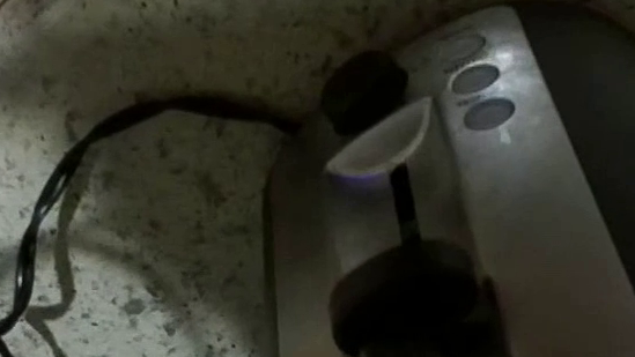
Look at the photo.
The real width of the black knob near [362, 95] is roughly 2.7 centimeters.
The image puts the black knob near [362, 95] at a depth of 26.7 centimeters.
